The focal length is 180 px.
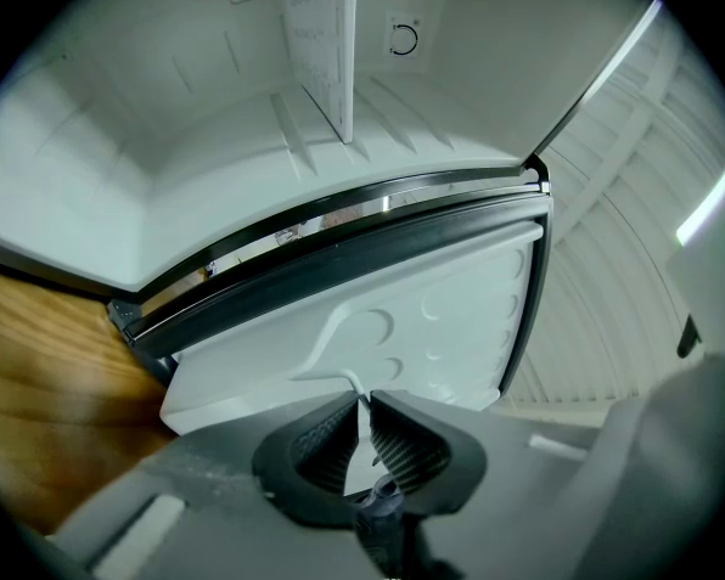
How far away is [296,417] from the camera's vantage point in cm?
6.7

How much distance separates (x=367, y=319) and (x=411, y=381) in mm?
116

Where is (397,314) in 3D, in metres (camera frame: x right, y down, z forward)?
(0.030, 0.021, 0.157)

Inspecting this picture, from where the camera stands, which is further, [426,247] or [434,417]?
[426,247]

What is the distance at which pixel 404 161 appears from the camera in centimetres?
12.3

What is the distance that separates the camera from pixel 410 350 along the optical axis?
181 mm

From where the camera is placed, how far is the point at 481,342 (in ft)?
0.71

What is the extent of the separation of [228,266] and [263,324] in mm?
48

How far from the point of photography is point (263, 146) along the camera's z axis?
116 millimetres

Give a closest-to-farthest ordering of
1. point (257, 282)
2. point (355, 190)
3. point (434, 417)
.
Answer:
point (434, 417) → point (257, 282) → point (355, 190)

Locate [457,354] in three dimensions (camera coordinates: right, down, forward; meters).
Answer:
(0.122, 0.081, 0.211)

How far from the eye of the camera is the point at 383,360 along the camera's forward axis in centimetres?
17.6

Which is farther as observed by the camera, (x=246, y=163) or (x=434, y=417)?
(x=246, y=163)

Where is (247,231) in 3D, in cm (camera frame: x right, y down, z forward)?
(-8.0, -4.2, 11.4)

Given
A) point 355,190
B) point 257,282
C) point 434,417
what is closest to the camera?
point 434,417

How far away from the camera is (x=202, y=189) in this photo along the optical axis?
0.11 metres

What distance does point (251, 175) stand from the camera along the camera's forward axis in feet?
0.36

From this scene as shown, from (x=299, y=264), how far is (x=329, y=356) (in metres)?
0.09

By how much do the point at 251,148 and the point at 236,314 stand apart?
5.18 inches

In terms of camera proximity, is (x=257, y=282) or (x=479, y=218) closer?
(x=257, y=282)

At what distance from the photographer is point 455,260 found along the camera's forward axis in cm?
12.6

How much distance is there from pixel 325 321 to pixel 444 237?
0.10 m

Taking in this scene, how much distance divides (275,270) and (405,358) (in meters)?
0.15
